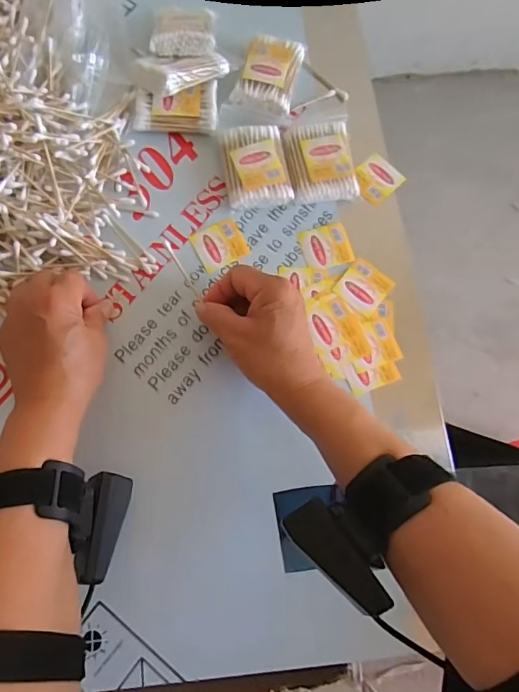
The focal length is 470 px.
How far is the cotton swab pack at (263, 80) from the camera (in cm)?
44.5
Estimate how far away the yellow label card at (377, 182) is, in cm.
43.3
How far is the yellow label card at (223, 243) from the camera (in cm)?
41.5
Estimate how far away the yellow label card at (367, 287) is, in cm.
40.7
